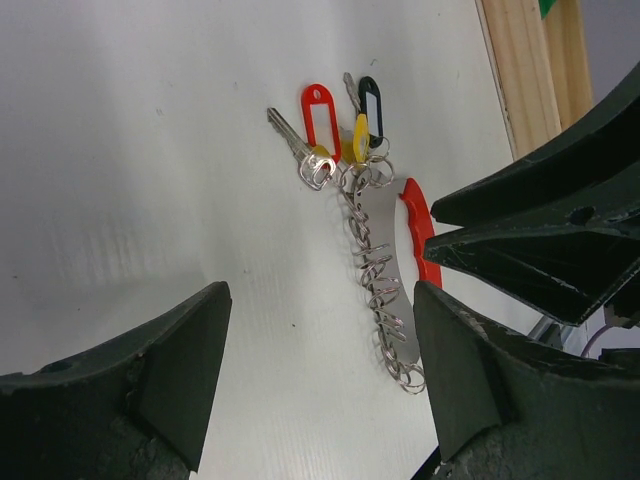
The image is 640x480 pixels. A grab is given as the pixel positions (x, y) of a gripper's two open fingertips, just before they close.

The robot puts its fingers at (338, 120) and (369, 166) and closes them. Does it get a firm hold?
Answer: No

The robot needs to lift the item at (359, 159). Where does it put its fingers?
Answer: [[334, 177], [371, 112]]

